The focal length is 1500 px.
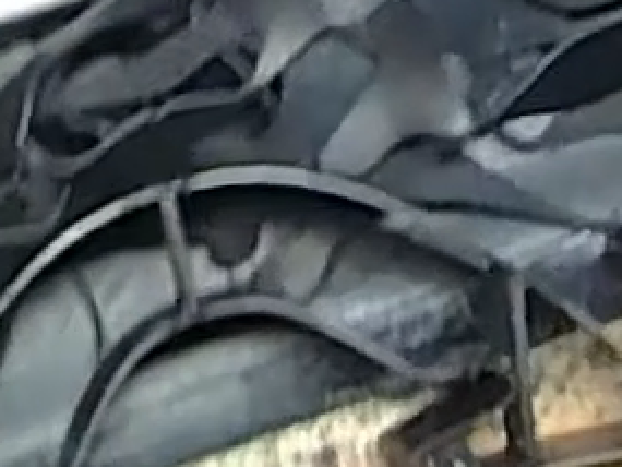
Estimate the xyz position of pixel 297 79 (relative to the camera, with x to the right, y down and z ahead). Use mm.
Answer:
(-4, -46, 454)

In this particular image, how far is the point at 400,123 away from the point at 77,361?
0.397 feet

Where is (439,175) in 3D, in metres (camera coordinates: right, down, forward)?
(0.039, -0.018, 0.472)

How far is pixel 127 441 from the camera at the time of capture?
46.1 cm

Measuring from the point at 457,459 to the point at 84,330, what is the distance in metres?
0.12

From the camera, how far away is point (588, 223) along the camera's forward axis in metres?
0.49

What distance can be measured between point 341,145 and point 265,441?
95mm

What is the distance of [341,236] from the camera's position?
0.49 m

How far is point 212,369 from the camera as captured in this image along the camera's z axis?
0.47 meters

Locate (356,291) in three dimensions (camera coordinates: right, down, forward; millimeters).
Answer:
(14, 18, 475)

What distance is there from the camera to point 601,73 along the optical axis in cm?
47.9

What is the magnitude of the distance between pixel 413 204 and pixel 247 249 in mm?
54

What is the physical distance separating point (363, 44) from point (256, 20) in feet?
0.11

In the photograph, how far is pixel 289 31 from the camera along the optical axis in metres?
0.45

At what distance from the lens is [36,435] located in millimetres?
449

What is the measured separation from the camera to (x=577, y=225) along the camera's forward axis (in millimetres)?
489

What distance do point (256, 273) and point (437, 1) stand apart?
0.10 meters

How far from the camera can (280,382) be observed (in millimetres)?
466
